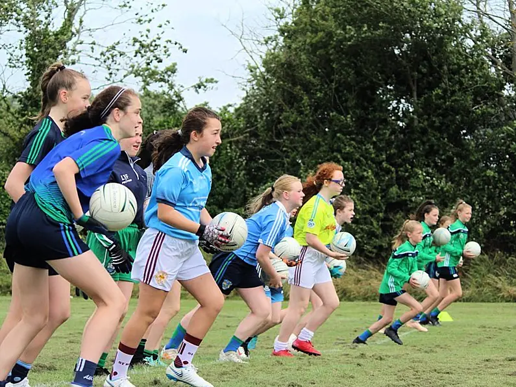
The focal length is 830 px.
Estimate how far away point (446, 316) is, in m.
14.688
